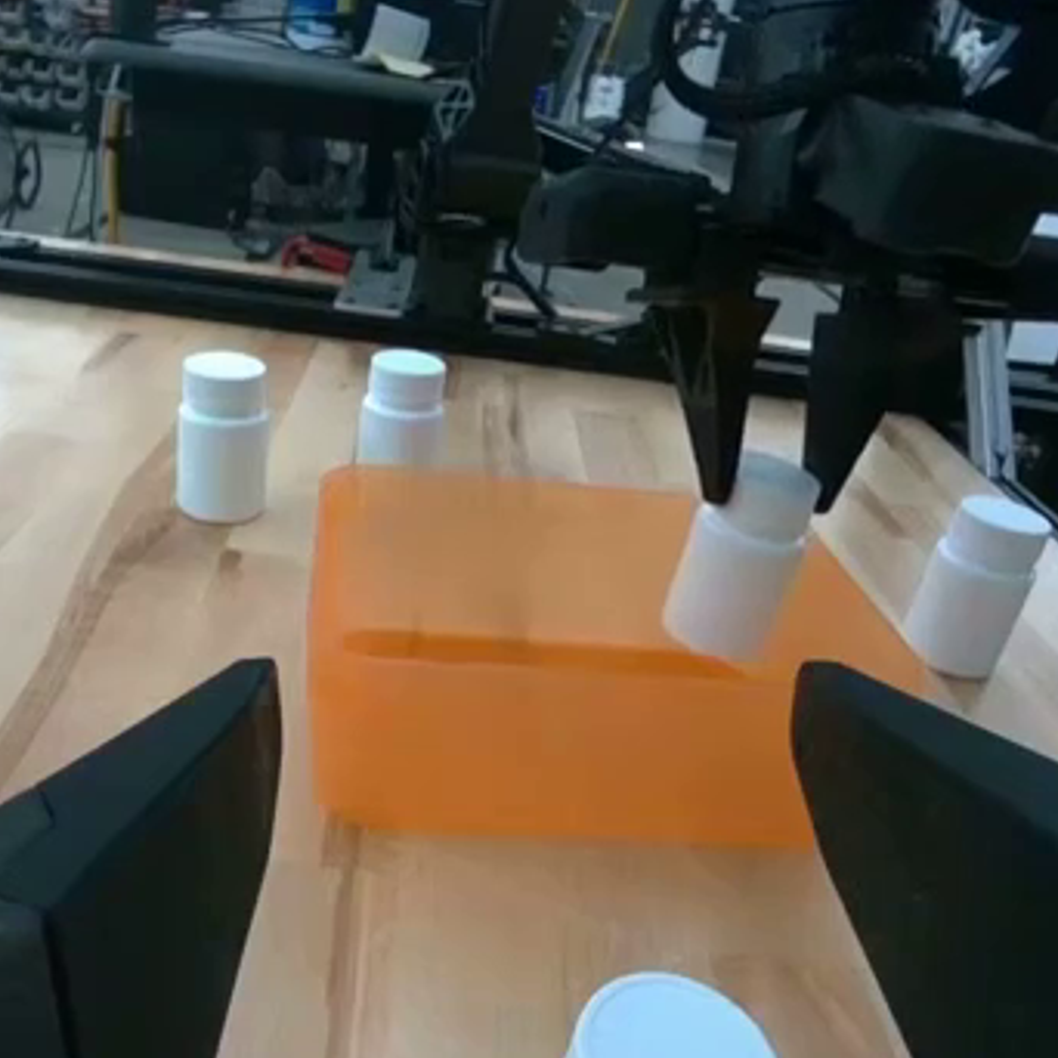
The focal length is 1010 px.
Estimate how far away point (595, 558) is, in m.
0.395
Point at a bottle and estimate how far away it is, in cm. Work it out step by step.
Pixel: (227, 416)
Opposite edges: (222, 354), (222, 521)
Size in the image = 521 - 354 = 167 px
Actual size ~ 7.3 cm
Distance = focal length * actual size / size in the image = 1010 * 7.3 / 167 = 44.1 cm
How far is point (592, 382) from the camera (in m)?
0.692
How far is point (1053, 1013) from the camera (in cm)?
6.7
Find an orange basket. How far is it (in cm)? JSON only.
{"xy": [521, 719], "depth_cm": 28.2}
